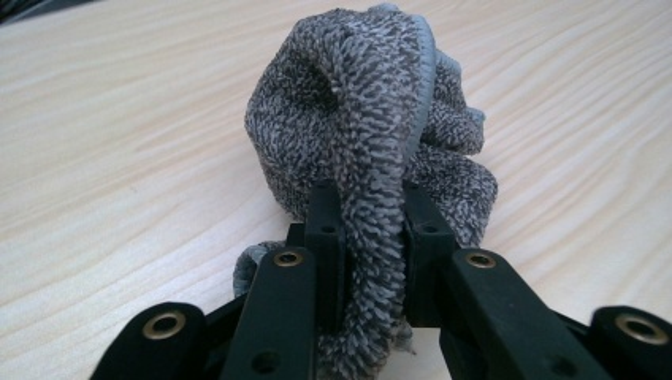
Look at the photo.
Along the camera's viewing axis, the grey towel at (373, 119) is 8.1 cm out.
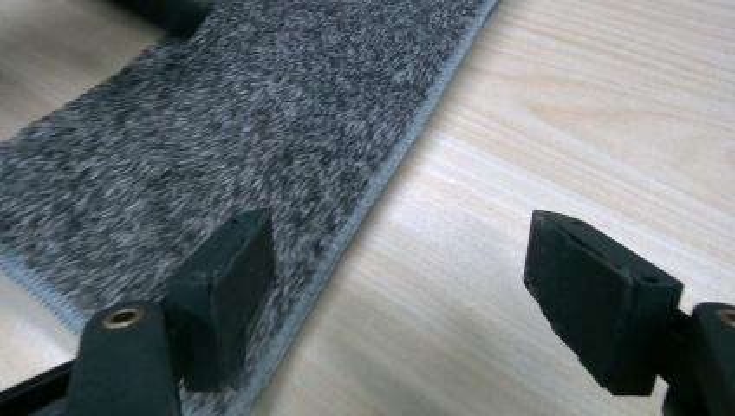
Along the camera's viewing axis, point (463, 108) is 16.6 cm out.
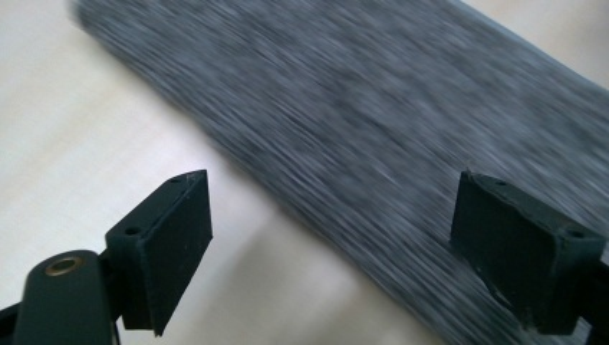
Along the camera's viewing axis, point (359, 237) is 12.3 cm out.
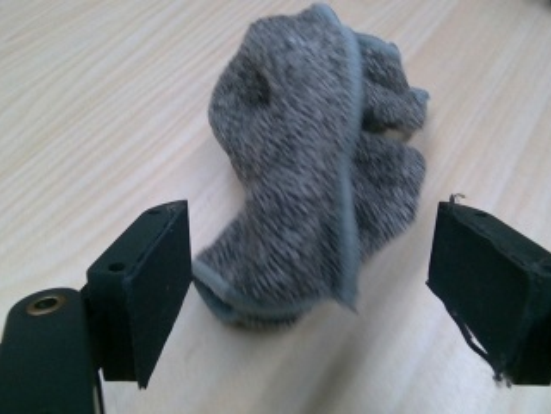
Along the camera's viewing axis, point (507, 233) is 8.1 cm out.
